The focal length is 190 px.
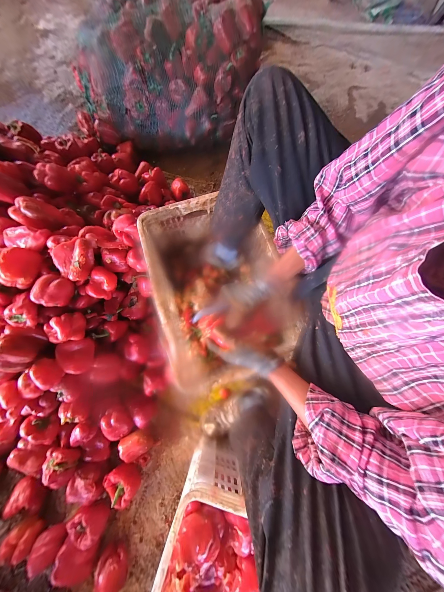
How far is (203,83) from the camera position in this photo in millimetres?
612

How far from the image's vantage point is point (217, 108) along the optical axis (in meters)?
0.679

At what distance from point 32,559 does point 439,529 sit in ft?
3.105

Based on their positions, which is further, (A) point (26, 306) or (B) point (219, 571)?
(A) point (26, 306)

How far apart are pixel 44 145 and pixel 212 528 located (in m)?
1.238

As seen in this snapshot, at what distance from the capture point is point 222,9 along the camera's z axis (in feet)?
1.685

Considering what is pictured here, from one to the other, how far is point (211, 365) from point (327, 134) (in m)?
0.599

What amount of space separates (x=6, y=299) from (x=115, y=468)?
1.887 feet

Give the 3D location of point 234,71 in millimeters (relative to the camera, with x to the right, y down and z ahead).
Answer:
(41, -742, 618)

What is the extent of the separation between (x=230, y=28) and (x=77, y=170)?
0.625 meters

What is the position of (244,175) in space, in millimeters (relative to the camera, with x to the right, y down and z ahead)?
(49, -267, 412)

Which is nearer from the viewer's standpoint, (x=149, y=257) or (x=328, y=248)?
(x=328, y=248)

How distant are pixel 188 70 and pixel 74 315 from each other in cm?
84.8

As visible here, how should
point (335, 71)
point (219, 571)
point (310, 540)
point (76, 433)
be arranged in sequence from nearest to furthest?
1. point (310, 540)
2. point (219, 571)
3. point (76, 433)
4. point (335, 71)

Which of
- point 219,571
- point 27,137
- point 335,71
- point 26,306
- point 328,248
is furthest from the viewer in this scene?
point 335,71

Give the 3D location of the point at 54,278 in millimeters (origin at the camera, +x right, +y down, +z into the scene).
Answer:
(-451, -48, 503)

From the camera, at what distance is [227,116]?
27.46 inches

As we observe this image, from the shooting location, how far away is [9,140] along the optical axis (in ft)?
1.907

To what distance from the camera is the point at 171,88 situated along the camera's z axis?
0.609 meters

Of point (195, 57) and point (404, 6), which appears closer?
point (195, 57)

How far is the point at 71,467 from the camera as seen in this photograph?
21.31 inches

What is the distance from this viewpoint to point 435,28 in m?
0.900

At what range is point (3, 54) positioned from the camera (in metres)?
0.807
